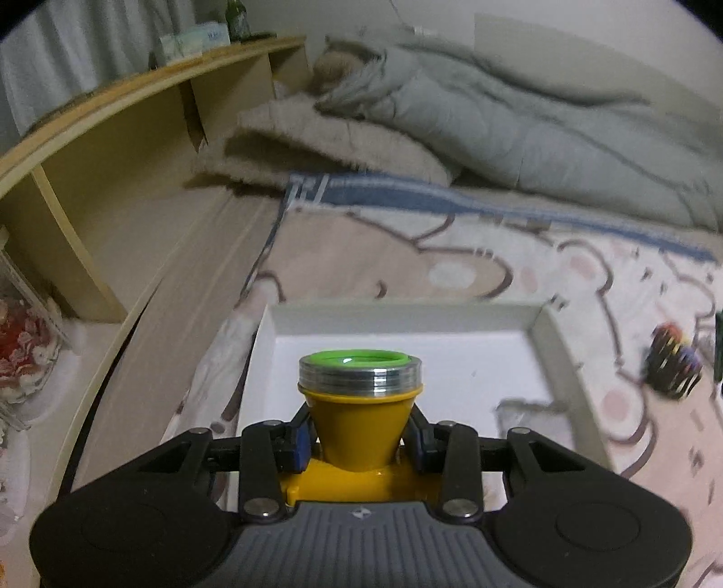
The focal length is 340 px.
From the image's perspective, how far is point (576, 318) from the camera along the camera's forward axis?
0.387m

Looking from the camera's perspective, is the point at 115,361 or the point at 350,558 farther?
the point at 115,361

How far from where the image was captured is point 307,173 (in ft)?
1.829

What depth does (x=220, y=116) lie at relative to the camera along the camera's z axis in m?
0.762

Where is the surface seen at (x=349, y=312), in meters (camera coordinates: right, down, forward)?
(-0.012, -0.019, 0.353)

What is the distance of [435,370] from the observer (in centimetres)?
34.6

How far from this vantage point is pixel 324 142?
50.7 centimetres

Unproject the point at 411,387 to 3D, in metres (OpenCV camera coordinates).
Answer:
(0.017, 0.019, 0.113)

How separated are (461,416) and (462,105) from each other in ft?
1.875

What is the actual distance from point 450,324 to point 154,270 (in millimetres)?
429

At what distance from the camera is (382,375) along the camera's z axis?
4.25 inches

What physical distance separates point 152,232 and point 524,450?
0.647 meters

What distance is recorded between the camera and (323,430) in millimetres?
115

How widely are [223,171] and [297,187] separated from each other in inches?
6.35

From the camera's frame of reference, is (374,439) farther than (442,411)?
No

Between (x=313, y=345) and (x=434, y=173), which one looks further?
(x=434, y=173)

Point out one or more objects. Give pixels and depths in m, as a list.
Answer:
- yellow flashlight (359, 419): 0.109 m
- white tray (558, 358): 0.320 m

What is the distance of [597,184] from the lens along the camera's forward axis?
21.38 inches
